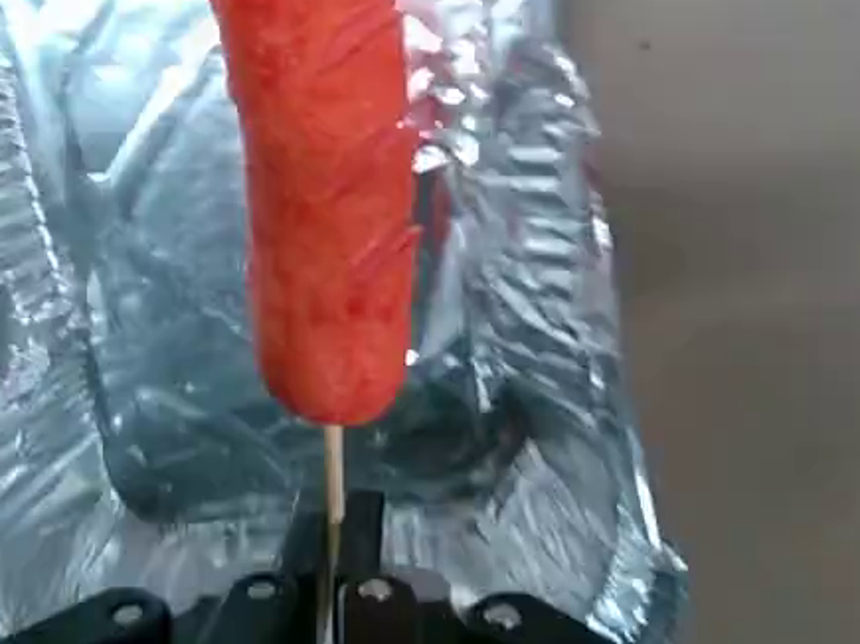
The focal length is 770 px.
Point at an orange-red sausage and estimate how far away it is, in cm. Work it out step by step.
Position in the image: (309, 115)
Edges: (240, 117), (408, 93)
Size in the image = sqrt((408 - 240)^2 + (117 - 93)^2) = 170 px
True size: about 2.7 cm
Depth = focal length * true size / size in the image = 770 * 2.7 / 170 = 12.2 cm
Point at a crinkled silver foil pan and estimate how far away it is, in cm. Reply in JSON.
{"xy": [42, 291], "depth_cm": 19.6}
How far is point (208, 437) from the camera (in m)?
0.203
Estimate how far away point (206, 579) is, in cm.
19.3
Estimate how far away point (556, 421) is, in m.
0.198
